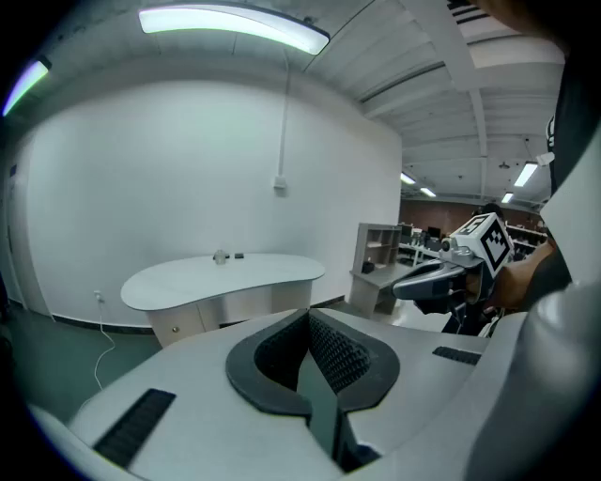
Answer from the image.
Report the point-to-point distance between the small container located at <221, 256> and point <345, 228>. In feet, please. Round it.
About 4 ft.
Report the point-to-point distance between point <341, 270> and point <405, 191>. In feet, please. Round it.
About 14 ft.
Report the point-to-point distance between point <344, 133> and point <417, 189>. In feet, please. Round it.
About 14 ft.
Report the point-to-point distance between point <344, 205> and point <210, 188>. In feet, please. Round it.
About 4 ft.
How much distance separates the camera from the small container located at <221, 256>? In feet, please. Round it.
About 3 ft.
How far off is point <344, 205> from whoever took this picture? In feet, please. Round it.
About 5 ft.
I want to know how far point <341, 270> is from the camera. In feet, please. Round it.
About 5 ft.
Where along the depth axis is point <344, 133>, counting from the camera? In feet, please. Round it.
About 4 ft.
